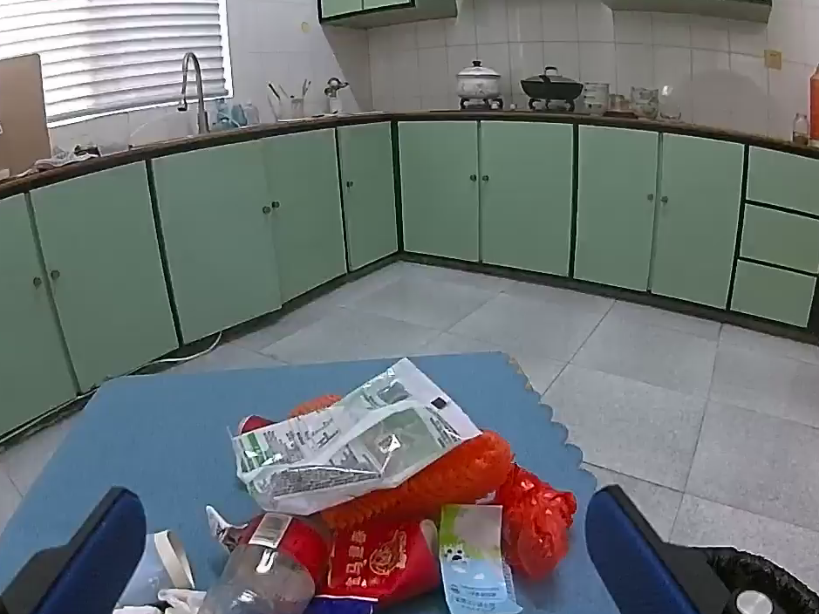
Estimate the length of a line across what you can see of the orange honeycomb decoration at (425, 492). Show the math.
True size ~ 13.4 cm
Edge pixels: (351, 529), (511, 450)
Size in the image = sqrt((511 - 351)**2 + (529 - 450)**2) = 178 px
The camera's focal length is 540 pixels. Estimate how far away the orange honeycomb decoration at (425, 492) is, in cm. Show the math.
Distance = focal length * true size / size in the image = 540 * 13.4 / 178 = 40.7 cm
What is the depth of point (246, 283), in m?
2.03
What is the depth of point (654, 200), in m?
1.90
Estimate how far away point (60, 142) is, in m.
1.75
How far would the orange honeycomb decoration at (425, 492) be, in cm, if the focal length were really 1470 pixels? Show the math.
Distance = focal length * true size / size in the image = 1470 * 13.4 / 178 = 110.7 cm
